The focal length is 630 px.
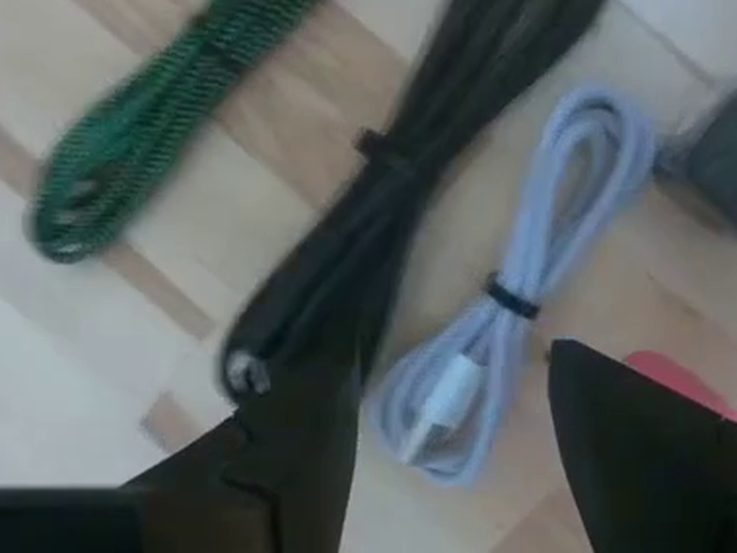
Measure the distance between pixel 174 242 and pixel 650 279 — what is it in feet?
0.43

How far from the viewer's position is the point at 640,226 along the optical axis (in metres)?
0.15

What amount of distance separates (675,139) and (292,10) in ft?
0.33

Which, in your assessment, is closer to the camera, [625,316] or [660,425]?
[660,425]

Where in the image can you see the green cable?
(172, 94)

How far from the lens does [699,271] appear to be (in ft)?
0.50

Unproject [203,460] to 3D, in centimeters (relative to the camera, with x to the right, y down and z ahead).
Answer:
(-1.7, 1.9, 6.5)

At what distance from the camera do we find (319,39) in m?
0.17

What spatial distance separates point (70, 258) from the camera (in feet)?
0.61

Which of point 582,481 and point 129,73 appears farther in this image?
point 129,73

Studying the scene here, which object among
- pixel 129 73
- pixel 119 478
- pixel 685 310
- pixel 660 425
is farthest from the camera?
pixel 119 478

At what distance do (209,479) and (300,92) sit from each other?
12.8 cm

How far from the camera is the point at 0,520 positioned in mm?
37

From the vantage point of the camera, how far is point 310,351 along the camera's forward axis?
161 millimetres

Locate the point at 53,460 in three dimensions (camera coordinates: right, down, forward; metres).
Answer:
(-0.101, 0.059, 0.210)

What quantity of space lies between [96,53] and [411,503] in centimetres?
15.7

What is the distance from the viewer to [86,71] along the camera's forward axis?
18.3 centimetres

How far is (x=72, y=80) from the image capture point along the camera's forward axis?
185 mm
